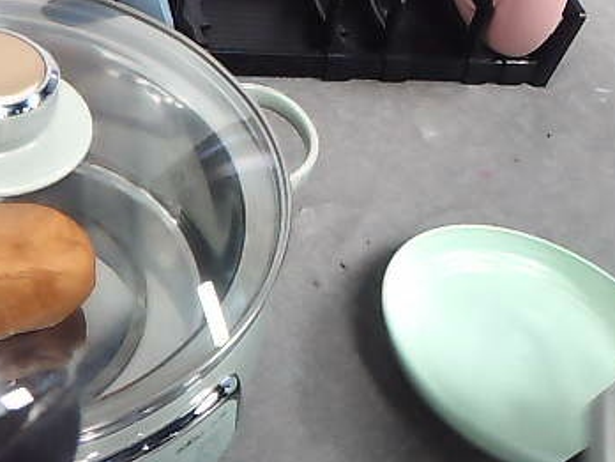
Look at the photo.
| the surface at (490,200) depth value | 59.9 centimeters |
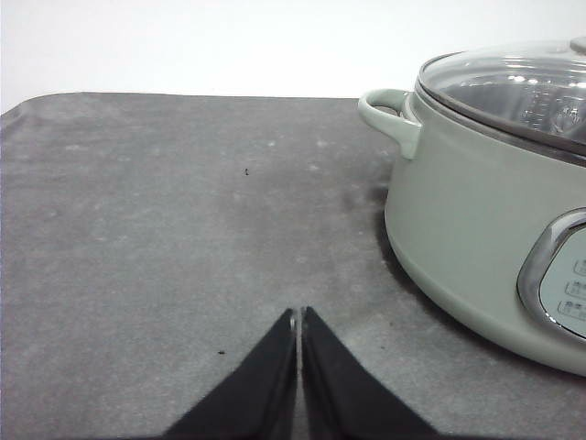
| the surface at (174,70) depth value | 68.7 centimeters |
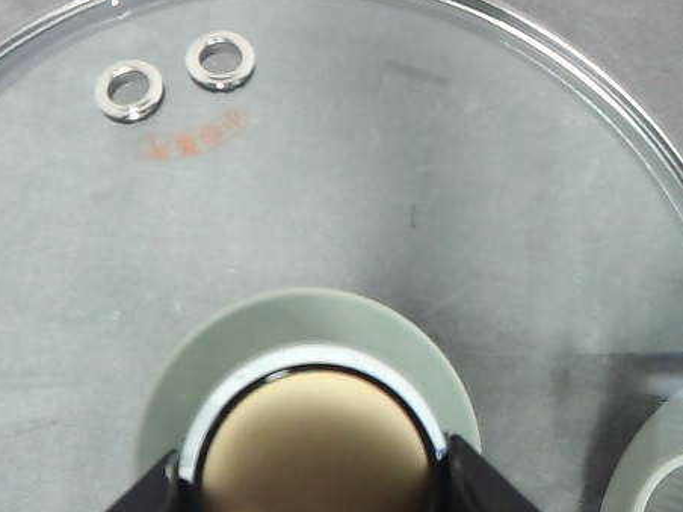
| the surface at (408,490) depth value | 10.8 centimeters |
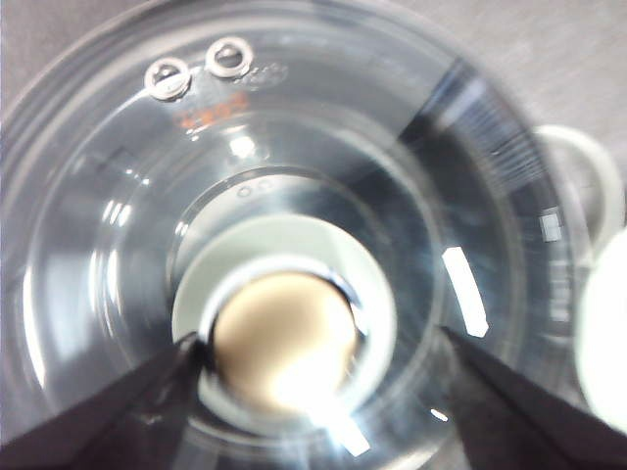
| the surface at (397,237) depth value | 26.8 centimeters |
